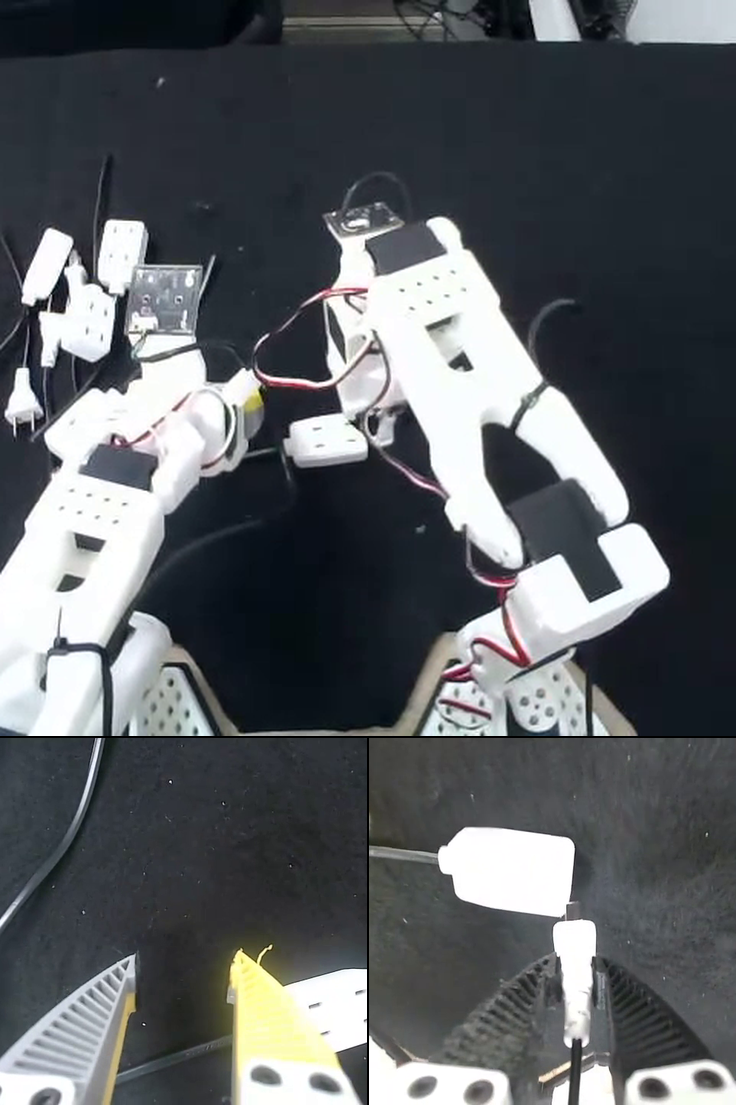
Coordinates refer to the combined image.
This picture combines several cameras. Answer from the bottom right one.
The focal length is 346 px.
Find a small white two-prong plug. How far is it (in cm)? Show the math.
Position in the image: (575, 960)
Edges: (574, 920), (574, 1038)
Apparent size = 1038 − 920 = 118 px
Actual size ≈ 4.1 cm
Distance from the camera = focal length × actual size / apparent size = 346 × 4.1 / 118 = 12.0 cm
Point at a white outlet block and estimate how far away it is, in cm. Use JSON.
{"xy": [512, 879], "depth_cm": 14.1}
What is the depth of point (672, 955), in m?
0.188
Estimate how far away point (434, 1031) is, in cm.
23.3
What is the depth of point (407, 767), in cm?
13.5
